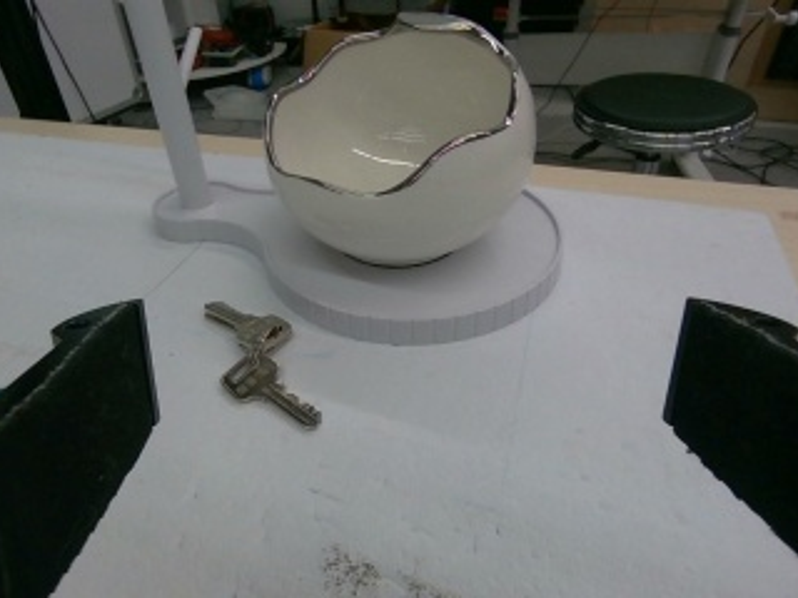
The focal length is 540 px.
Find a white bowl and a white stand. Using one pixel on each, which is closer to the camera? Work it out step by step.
White bowl: pixel (400, 125), depth ≈ 32.0 cm
White stand: pixel (442, 302), depth ≈ 26.0 cm
Compare the depths: 26.0 < 32.0
Answer: white stand
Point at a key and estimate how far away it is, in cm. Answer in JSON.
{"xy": [250, 379], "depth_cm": 23.9}
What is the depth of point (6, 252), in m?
0.348
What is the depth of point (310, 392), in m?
0.238
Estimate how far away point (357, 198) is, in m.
0.231
